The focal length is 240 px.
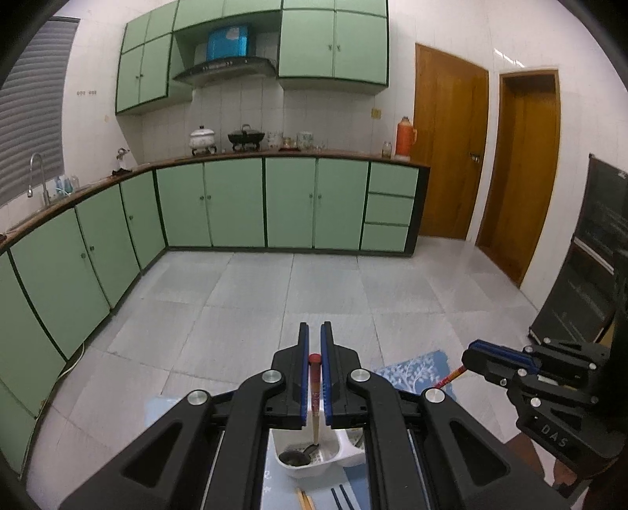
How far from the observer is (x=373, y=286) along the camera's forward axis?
61.44 inches

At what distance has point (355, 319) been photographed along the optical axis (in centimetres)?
129.0

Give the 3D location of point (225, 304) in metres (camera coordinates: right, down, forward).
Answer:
(-0.529, 0.225, 1.355)

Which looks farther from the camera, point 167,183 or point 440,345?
point 167,183

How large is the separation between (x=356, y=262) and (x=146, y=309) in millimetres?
1539

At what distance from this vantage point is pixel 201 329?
3.820 feet

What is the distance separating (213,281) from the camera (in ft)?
5.055

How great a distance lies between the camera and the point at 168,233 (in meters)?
1.812

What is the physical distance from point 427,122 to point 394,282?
5.144 feet

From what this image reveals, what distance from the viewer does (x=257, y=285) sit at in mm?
1532

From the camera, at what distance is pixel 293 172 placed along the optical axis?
157.0cm

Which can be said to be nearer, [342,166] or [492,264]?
[342,166]

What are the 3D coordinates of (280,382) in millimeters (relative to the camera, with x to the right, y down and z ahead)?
(-12, 41, 78)

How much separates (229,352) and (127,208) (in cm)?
122.9

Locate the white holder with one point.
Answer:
[314,458]

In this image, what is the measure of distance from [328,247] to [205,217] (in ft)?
3.327

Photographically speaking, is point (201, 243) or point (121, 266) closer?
point (121, 266)

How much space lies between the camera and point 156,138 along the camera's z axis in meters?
1.819
